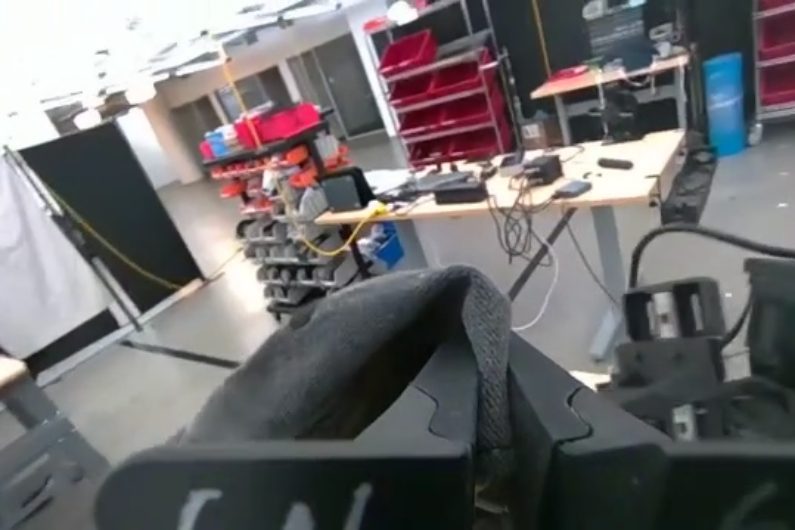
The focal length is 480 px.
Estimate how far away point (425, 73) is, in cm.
519.2
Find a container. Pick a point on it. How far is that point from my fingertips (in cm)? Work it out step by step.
Where the fingertips would meet: pixel (484, 352), depth ~ 11.0 cm
Container: pixel (723, 67), depth ~ 366.2 cm
Ahead = object depth - fingertip depth = 366.2 - 11.0 = 355.2 cm
Right of the fingertips ~ 218.3 cm
Down from the fingertips ~ -158.1 cm
Straight-line distance = sqrt(ahead**2 + right**2 + down**2) = sqrt(355.2**2 + 218.3**2 + (-158.1)**2) = 445.9 cm
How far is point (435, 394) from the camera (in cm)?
7.2
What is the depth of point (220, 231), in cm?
536.8
